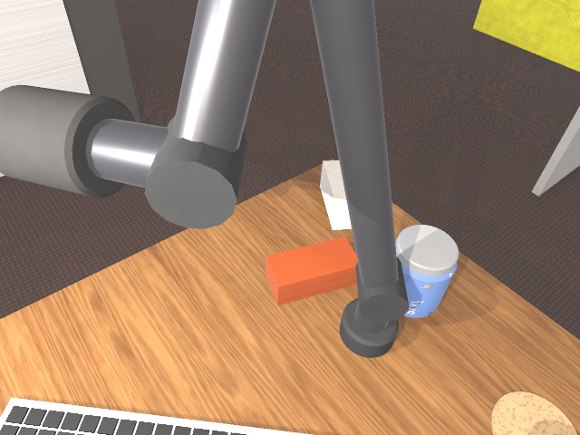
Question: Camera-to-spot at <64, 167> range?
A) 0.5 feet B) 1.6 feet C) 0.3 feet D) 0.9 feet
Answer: D)

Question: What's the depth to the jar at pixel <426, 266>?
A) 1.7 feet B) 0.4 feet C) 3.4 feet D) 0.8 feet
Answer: A)

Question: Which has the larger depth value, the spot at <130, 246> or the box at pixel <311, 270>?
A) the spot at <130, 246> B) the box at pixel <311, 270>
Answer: A)

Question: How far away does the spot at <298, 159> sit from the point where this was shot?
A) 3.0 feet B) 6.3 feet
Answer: B)

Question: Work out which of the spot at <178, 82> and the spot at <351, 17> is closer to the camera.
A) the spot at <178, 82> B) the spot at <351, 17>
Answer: B)

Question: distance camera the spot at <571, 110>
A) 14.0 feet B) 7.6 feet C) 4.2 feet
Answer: B)

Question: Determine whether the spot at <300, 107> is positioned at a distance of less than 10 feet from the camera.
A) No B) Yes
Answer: B)

